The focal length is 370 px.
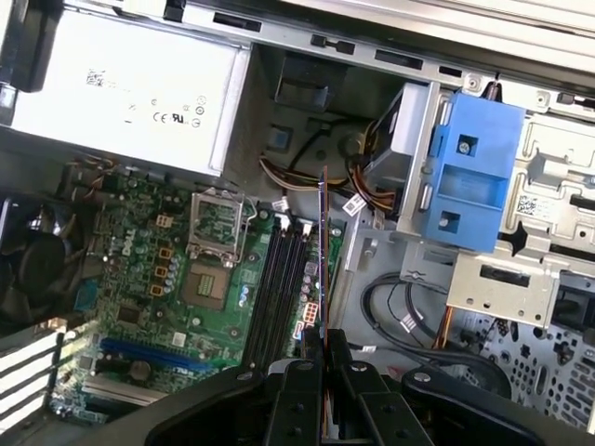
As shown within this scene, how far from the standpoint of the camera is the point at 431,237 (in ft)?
0.66

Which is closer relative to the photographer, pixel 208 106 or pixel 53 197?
pixel 208 106

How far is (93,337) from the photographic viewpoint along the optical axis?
360mm

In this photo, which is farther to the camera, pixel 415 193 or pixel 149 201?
pixel 149 201

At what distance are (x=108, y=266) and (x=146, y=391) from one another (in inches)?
5.03

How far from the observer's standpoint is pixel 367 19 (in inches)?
7.54

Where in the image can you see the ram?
[323, 252]

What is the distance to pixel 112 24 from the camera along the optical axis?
0.21 meters

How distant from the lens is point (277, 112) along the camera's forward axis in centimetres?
36.6

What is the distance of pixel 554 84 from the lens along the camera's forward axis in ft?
0.65

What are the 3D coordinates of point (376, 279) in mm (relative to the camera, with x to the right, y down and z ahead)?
(79, 52, 366)

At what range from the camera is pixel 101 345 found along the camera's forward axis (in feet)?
1.15

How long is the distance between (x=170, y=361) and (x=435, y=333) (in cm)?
25.0

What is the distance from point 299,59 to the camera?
0.692ft

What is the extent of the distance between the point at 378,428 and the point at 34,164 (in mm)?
289

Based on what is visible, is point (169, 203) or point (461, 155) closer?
point (461, 155)

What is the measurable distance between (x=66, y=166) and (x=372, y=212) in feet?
0.88

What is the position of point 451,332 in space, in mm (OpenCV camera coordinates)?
(154, 106, 367)
